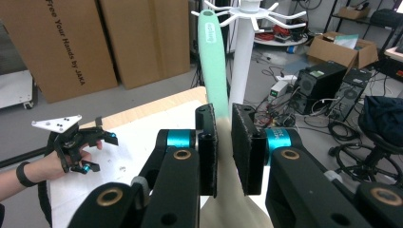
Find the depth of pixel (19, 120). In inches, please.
Somewhere near 68.3in.

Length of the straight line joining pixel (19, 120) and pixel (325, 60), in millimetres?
3126mm or so.

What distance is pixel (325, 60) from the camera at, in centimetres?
Roughly 238.5cm from the viewpoint.

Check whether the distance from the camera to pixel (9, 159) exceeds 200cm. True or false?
False

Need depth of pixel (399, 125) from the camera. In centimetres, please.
About 89.7cm.

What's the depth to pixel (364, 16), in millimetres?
I'd estimate 2478mm.

